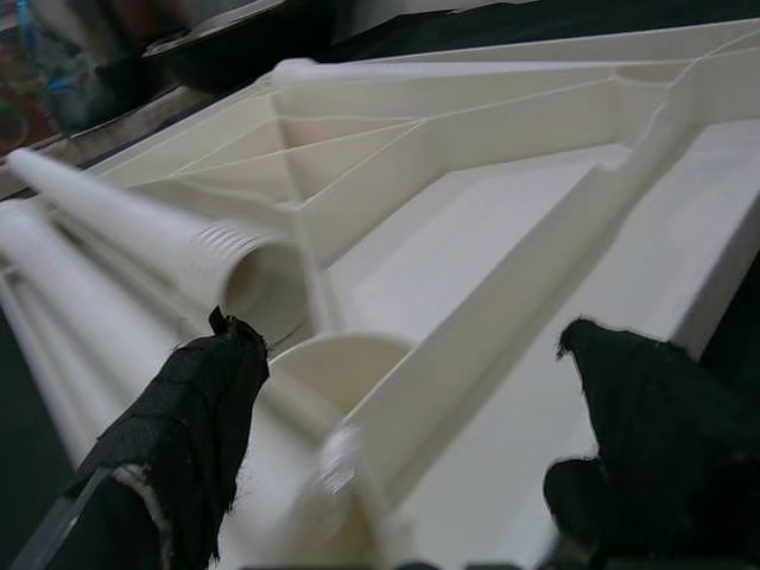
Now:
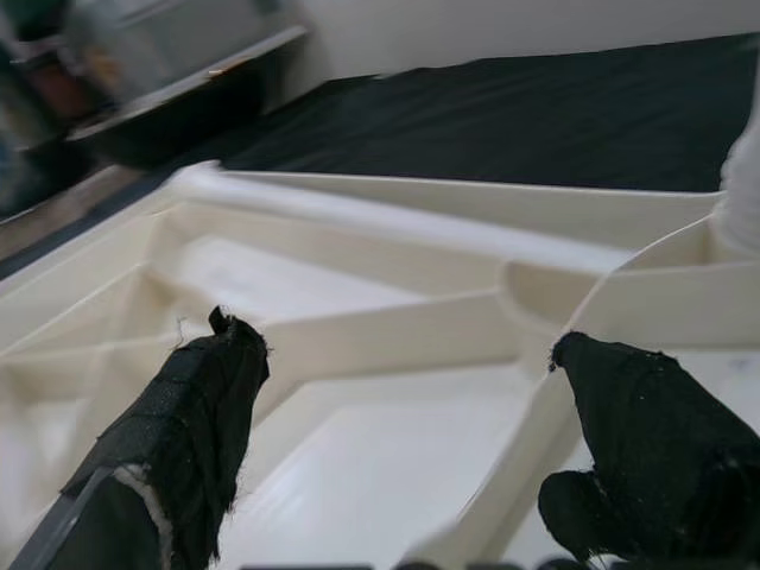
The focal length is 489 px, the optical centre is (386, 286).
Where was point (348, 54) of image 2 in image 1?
out of view
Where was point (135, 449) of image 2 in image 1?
on the gripper
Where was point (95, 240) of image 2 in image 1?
[220, 114]
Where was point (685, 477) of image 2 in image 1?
on the gripper
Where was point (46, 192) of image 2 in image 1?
[116, 110]
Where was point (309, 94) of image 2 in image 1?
[380, 27]
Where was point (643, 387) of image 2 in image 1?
on the gripper
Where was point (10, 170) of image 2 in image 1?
[84, 84]
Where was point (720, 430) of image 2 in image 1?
on the gripper
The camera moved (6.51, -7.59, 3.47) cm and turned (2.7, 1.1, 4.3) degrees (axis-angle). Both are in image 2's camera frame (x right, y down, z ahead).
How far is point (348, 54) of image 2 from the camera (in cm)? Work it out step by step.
Same point in image 1: out of view, so can't triangulate
Estimated depth: about 72.5 cm
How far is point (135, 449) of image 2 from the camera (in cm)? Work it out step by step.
Same point in image 1: it moves with the camera, so can't triangulate
Estimated depth: about 6.1 cm
